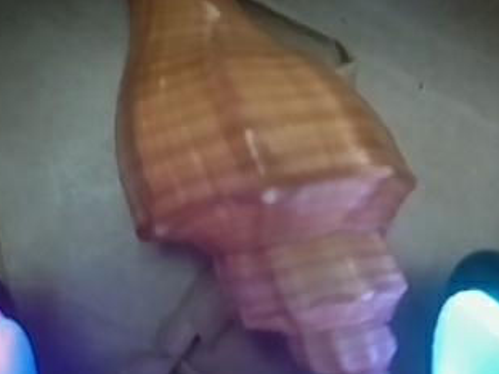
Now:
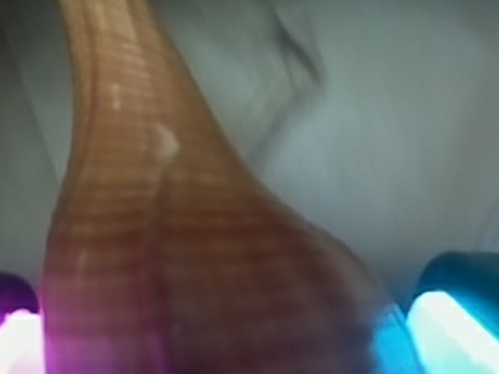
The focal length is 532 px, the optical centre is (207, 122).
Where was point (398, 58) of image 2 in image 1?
[434, 147]
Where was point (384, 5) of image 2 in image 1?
[423, 83]
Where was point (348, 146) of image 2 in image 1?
hidden
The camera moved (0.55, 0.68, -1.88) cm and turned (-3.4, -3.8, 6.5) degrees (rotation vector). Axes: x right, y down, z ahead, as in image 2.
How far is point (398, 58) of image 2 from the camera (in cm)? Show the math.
Match in image 1: (434, 147)
Lens distortion: small
Corrected for the turn = (434, 147) rotated by (3.4, 3.8, -6.5) degrees = (477, 87)
Parallax in x = 477 - 398 = 79 px
Pixels from centre = 477 - 207 = 270 px
Depth = (focal length · move right - pixels from centre · move ahead) / parallax = (532 · 0.55 - 270 · (-1.88)) / 79 = (292.6 - (-507.6)) / 79 = 800.2 / 79 = 10.1 cm
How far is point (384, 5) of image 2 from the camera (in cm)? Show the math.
Match in image 1: (423, 83)
Lens distortion: small
Corrected for the turn = (423, 83) rotated by (3.4, 3.8, -6.5) degrees = (459, 22)
Parallax in x = 459 - 384 = 75 px
Pixels from centre = 459 - 207 = 252 px
Depth = (focal length · move right - pixels from centre · move ahead) / parallax = (532 · 0.55 - 252 · (-1.88)) / 75 = (292.6 - (-473.76)) / 75 = 766.36 / 75 = 10.2 cm
